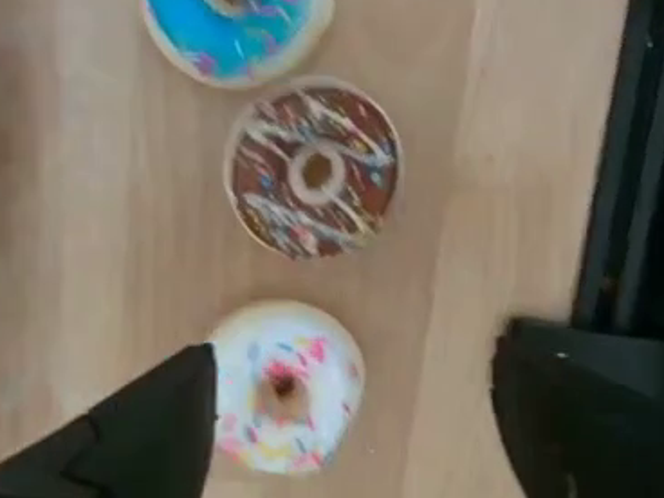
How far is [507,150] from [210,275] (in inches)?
3.73

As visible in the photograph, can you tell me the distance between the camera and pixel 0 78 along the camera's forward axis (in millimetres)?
155

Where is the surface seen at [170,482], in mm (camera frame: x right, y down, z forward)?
(-22, 32, 78)

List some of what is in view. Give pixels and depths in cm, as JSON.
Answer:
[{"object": "pink-white donut", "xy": [282, 387], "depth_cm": 17.1}]

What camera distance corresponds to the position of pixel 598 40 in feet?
0.562

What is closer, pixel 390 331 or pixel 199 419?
pixel 199 419

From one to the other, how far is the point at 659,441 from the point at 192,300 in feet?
0.428

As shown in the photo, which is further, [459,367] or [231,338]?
[459,367]

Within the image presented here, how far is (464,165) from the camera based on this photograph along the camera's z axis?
0.174m

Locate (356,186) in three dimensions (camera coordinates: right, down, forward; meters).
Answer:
(0.006, -0.016, 0.155)

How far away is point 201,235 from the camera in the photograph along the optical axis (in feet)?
0.554

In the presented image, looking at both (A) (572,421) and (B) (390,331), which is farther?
(B) (390,331)

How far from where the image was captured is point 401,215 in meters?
0.174

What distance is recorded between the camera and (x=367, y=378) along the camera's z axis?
182mm

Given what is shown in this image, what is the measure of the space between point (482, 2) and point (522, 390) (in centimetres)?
11.6

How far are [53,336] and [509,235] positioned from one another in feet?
0.460

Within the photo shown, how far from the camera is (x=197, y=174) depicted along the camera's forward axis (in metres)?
0.166

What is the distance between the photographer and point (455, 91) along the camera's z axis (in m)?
0.169
